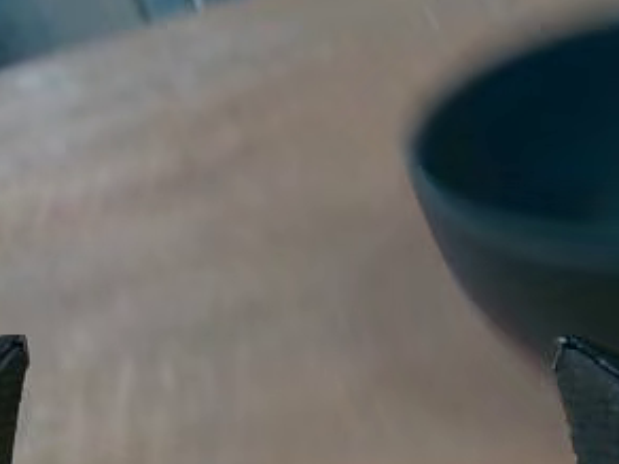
Quick one: depth of pixel (293, 96)? (Unit: metres) No need to be exact. Format: JSON Answer: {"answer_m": 0.35}
which is nearer, pixel (47, 70) or pixel (81, 128)
Format: JSON Answer: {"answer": "pixel (81, 128)"}
Camera-to-pixel (54, 119) range? (Unit: metres) No need to be exact. Format: JSON Answer: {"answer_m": 0.40}
How far off is pixel (230, 232) from whoever took this picture? (Unit: metres) No need to be exact. Format: JSON Answer: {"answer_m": 0.27}
I need to know which of pixel (488, 437) and pixel (153, 409) is farther from the camera. Format: JSON Answer: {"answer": "pixel (153, 409)"}
Tell me how far it is between pixel (230, 232) and pixel (47, 70). (Unit: metres) No need to be exact. Format: JSON Answer: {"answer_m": 0.25}
Not the pixel distance, the real one: how far is pixel (293, 96) from pixel (488, 437)? (Unit: metres) No need to be exact. Format: JSON Answer: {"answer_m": 0.21}
